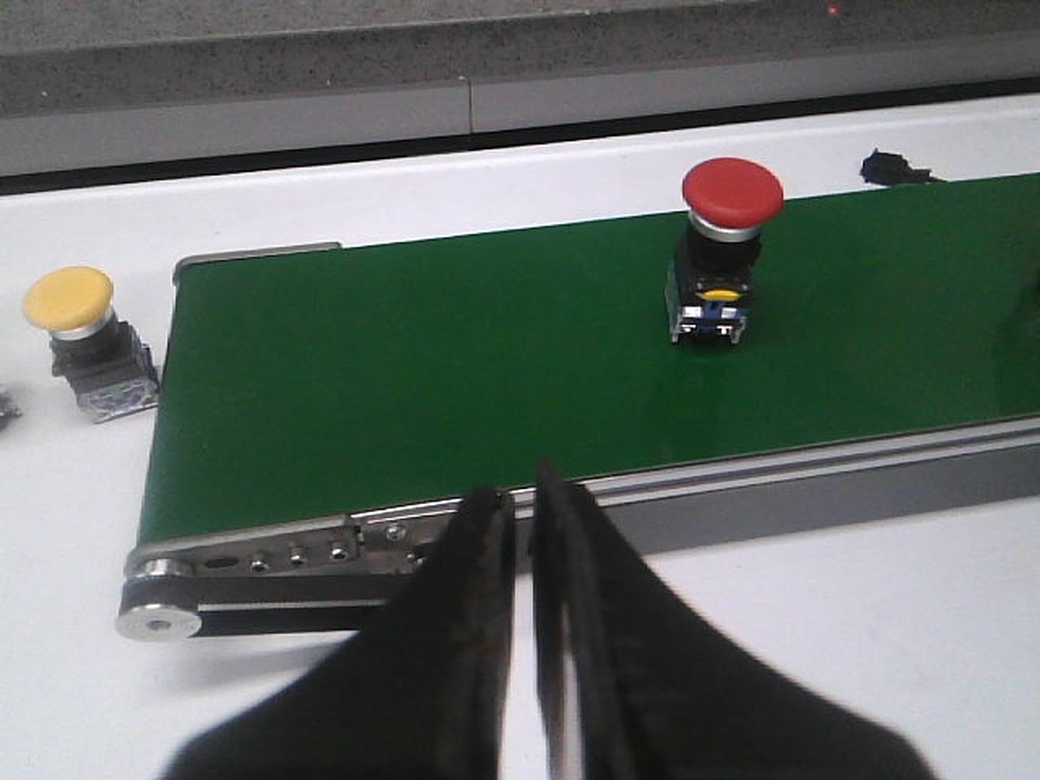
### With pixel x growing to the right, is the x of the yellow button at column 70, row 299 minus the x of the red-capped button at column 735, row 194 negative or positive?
negative

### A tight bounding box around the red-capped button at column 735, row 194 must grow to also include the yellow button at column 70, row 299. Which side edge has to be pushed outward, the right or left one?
left

